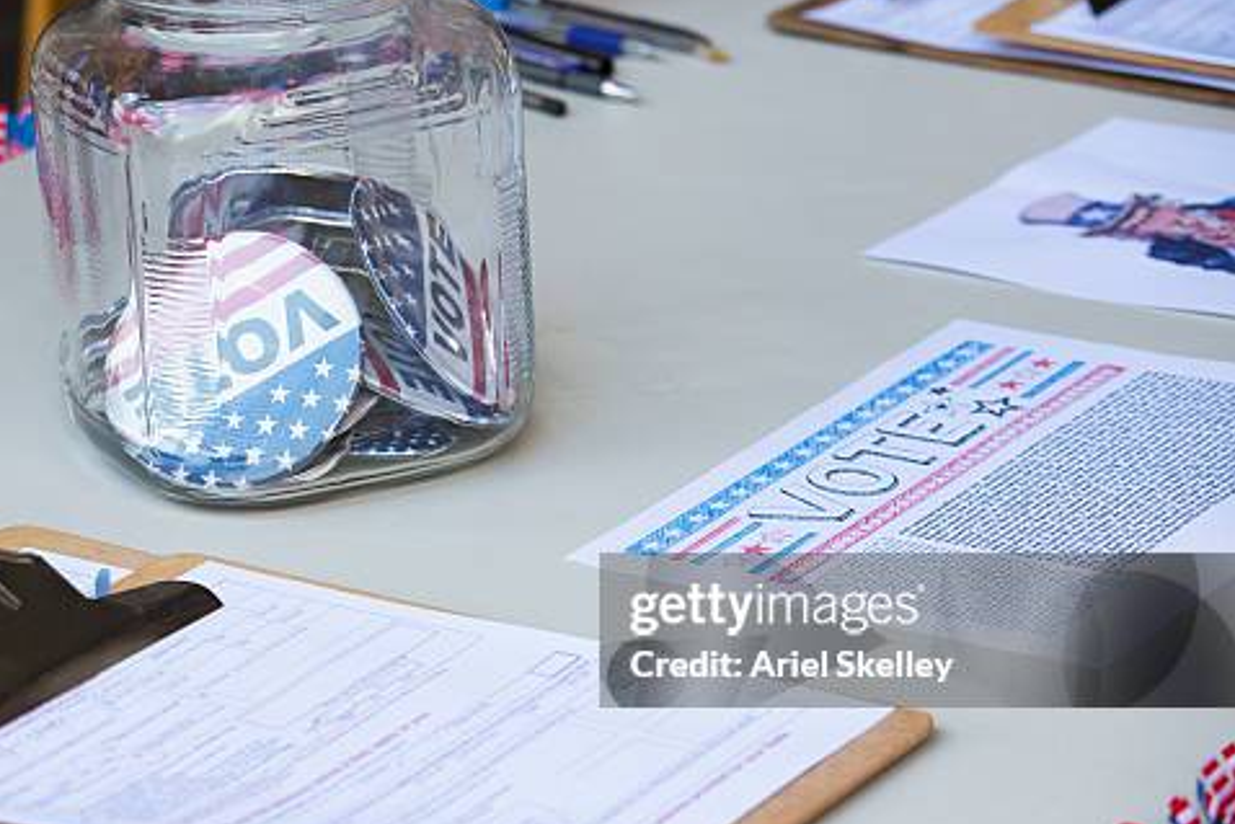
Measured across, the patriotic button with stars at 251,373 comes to seven centimetres.
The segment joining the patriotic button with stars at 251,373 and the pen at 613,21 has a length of forty-three centimetres.
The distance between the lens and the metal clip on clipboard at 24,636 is one hundred five centimetres.
